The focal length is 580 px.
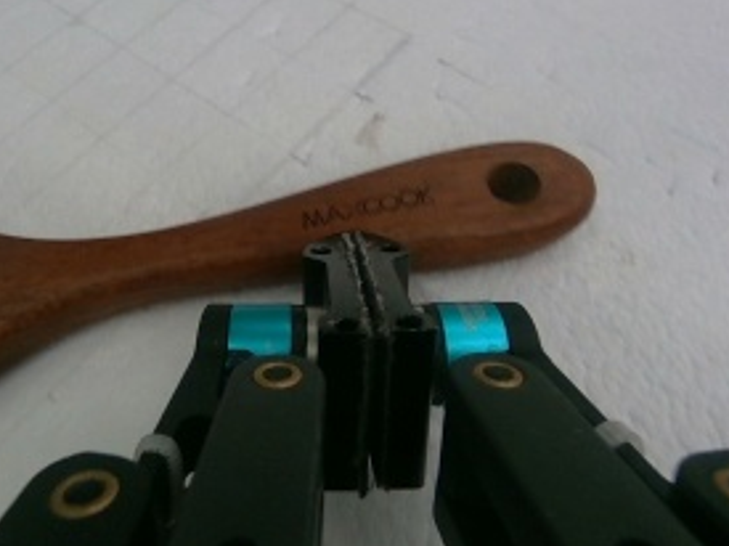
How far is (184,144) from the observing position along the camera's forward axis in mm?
130

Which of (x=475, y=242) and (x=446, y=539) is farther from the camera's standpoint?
(x=475, y=242)

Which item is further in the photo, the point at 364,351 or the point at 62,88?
the point at 62,88

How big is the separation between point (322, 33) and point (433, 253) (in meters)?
0.08

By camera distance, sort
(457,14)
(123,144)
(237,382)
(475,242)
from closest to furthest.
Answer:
(237,382), (475,242), (123,144), (457,14)

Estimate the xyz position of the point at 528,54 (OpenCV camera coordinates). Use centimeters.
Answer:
(4.0, -5.5, 14.8)

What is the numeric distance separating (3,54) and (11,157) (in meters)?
0.04

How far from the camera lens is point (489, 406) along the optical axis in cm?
6.3

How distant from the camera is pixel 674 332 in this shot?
11.6cm

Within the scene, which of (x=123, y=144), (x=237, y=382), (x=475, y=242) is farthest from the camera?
(x=123, y=144)

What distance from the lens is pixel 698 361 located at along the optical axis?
114mm

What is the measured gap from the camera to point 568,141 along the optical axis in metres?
0.14

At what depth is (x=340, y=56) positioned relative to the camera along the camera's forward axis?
5.72 inches

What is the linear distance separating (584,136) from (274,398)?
106 mm

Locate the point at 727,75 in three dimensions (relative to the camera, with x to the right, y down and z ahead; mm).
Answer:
(86, -47, 148)

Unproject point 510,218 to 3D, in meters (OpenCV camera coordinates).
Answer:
(0.025, -0.010, 0.104)

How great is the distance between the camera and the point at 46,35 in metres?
0.14

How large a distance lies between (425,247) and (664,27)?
0.10 metres

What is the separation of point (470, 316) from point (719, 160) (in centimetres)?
9.0

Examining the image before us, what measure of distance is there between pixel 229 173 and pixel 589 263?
0.08 metres

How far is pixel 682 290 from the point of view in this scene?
0.12 m

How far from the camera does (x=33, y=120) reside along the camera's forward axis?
132 mm
